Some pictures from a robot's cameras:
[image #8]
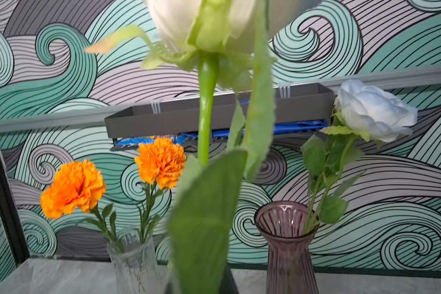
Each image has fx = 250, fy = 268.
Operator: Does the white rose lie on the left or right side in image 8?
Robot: Right.
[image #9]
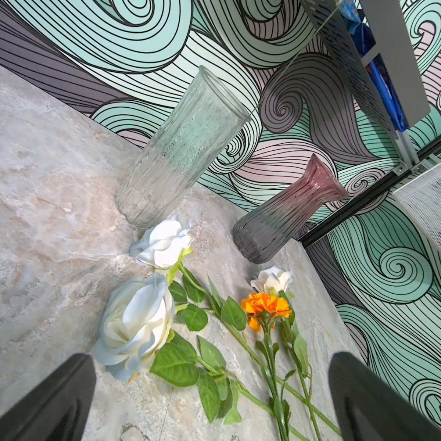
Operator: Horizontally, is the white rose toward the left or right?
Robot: Left.
